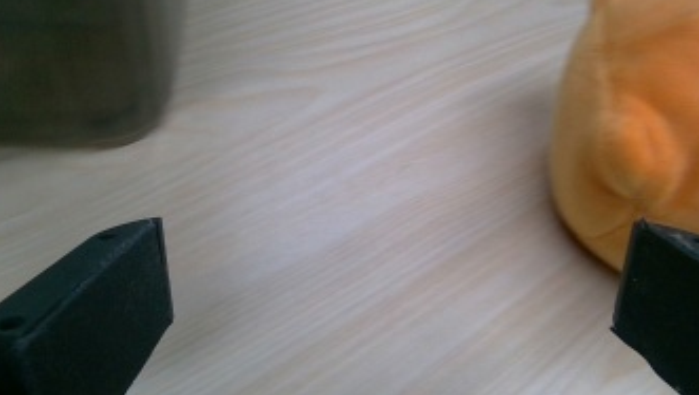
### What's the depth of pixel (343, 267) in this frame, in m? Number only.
0.168

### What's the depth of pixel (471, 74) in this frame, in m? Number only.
0.253

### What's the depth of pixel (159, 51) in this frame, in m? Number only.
0.223

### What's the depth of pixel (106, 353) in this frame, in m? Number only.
0.069

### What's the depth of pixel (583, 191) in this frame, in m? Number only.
0.180

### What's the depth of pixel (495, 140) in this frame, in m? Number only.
0.224

